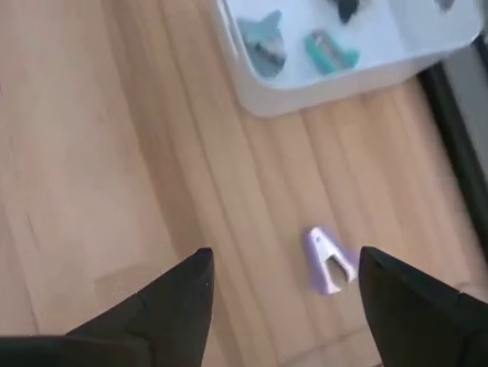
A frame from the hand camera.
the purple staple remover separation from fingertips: 20.2 centimetres
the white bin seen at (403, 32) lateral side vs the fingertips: Right
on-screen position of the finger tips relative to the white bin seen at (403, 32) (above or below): Below
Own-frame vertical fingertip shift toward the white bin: Up
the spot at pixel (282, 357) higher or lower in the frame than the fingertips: Lower
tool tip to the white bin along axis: 29.0 centimetres
